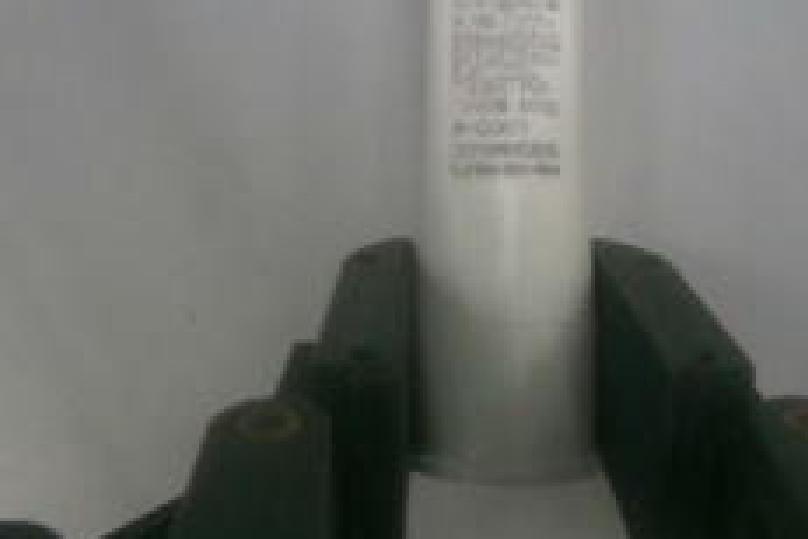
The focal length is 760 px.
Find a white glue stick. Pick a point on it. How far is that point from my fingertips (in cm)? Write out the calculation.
Where the fingertips would meet: pixel (492, 307), depth ≈ 11.2 cm
White glue stick: pixel (501, 411), depth ≈ 7.6 cm
Forward = object depth - fingertip depth = 7.6 - 11.2 = -3.6 cm
Right of the fingertips ≈ -0.2 cm
Down from the fingertips ≈ 0.8 cm
Distance = √(forward² + right² + down²) = √((-3.6)² + (-0.2)² + 0.8²) = 3.7 cm
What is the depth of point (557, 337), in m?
0.08
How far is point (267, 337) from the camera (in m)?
0.12
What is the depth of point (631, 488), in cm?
7.4
